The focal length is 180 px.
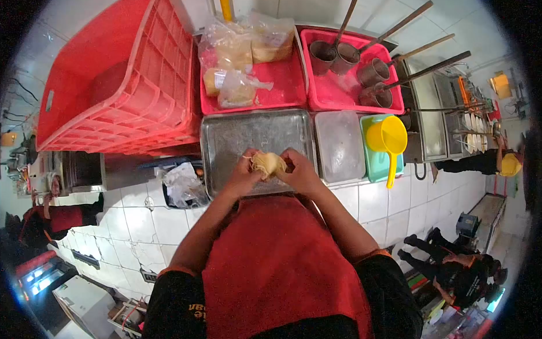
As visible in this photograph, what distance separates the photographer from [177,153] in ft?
3.67

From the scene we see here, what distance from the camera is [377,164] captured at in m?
0.64

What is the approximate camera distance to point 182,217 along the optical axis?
1448 millimetres

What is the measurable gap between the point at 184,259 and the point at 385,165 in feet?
2.60

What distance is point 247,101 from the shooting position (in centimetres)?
55.1

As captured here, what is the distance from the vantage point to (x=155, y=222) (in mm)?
1393

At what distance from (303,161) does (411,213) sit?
6.978 feet

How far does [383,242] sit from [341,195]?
3.026ft

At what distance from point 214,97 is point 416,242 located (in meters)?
2.83

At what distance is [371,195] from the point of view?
1546 mm

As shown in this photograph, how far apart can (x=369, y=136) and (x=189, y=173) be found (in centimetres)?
96.4

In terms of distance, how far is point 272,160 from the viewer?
43.9cm

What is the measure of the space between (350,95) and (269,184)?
481mm

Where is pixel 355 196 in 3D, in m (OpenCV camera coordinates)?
(0.787, 0.248, 1.526)

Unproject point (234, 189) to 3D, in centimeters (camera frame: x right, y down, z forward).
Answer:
(-8.9, 4.8, 43.3)

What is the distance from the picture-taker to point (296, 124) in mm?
615

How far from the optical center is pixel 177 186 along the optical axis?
3.151ft

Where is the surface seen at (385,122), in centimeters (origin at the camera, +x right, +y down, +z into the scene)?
(41.8, -17.0, 53.4)
